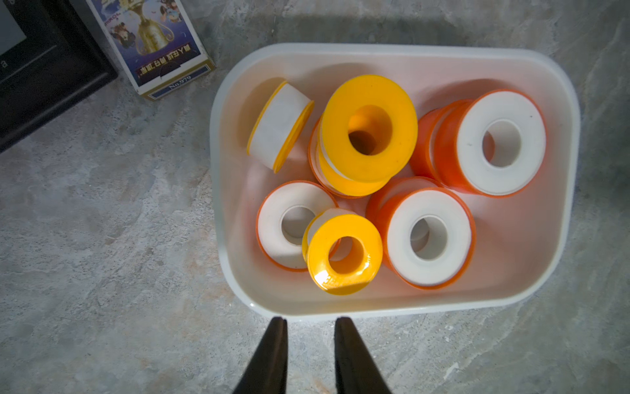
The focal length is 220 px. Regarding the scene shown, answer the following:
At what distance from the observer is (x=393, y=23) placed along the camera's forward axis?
20.0 centimetres

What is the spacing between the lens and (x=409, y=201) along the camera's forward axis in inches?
6.60

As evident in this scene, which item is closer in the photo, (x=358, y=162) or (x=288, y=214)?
(x=358, y=162)

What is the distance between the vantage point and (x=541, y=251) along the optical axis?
0.169 meters

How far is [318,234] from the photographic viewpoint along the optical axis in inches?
6.47

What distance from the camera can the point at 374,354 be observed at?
23.2 cm

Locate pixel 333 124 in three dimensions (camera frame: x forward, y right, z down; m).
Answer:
(0.143, 0.014, -0.046)

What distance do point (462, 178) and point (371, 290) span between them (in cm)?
10.6

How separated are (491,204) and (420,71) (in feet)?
0.461

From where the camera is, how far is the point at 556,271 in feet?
0.755

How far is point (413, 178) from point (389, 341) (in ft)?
0.535

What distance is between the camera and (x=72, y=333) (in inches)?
8.12

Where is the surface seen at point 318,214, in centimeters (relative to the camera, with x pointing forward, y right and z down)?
(18.1, 0.6, 1.1)

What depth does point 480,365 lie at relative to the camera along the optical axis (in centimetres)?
24.0

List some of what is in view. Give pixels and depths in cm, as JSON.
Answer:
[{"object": "white storage box", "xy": [409, 49], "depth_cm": 14.2}, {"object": "sealing tape", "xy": [399, 130], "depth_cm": 14.8}, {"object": "card box", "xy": [160, 44], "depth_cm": 16.8}]

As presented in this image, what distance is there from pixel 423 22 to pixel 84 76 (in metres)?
0.287

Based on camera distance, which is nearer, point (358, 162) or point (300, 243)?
point (358, 162)
